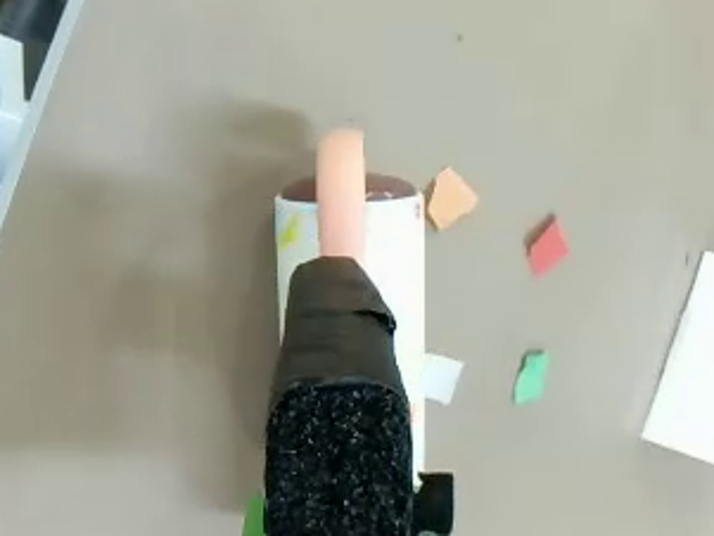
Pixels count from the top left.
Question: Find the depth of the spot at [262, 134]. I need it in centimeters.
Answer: 26.3 centimeters

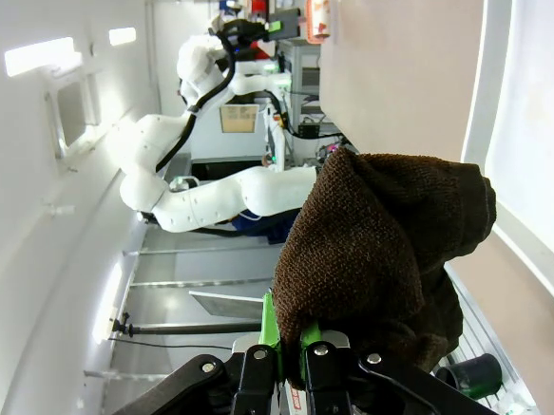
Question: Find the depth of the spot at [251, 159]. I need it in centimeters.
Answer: 576.6 centimeters

